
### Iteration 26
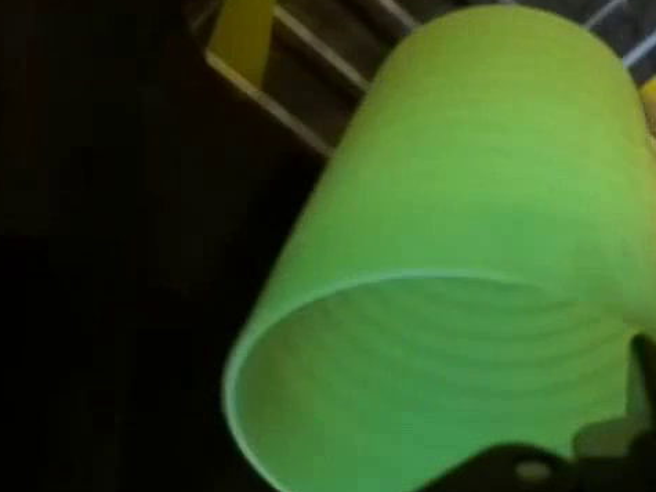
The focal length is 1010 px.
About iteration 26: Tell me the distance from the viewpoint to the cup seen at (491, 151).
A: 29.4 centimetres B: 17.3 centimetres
B

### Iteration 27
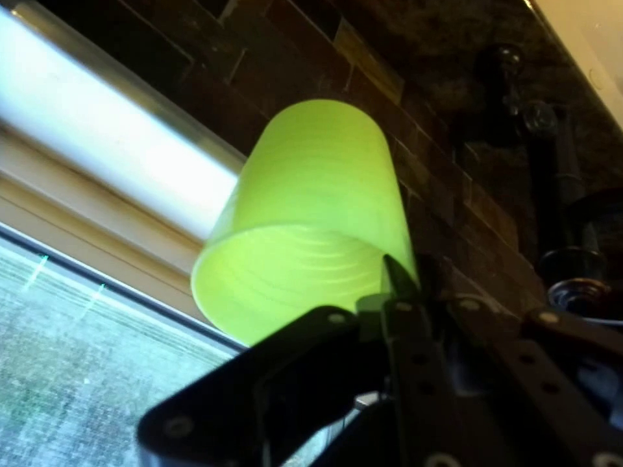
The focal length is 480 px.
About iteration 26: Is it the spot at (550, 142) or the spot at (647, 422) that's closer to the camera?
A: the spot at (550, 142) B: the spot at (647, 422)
B
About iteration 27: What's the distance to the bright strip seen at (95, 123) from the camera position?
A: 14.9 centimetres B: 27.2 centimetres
B
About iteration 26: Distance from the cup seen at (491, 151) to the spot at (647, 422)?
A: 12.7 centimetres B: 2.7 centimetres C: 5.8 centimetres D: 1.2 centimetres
C
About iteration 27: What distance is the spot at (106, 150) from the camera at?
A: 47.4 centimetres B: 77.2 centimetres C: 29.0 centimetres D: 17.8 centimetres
C
